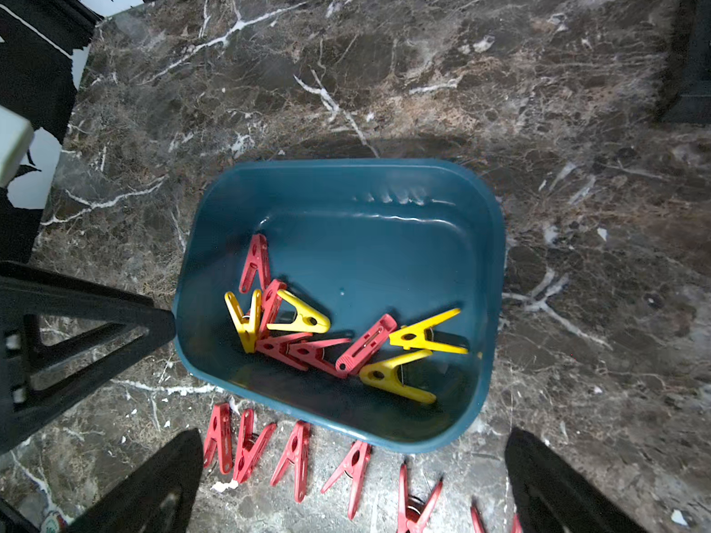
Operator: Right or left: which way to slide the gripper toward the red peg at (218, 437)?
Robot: left
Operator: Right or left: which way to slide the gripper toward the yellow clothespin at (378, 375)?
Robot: right
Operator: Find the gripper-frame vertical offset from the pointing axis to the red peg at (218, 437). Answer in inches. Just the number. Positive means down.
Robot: 6.6
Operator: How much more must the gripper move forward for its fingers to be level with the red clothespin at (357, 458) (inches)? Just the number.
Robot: 3.5
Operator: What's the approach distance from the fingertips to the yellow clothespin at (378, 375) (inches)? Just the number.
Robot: 4.6
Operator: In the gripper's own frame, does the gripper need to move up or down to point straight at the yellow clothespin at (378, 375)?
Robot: down
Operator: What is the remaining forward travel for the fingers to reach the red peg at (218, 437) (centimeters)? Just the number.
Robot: 12.4
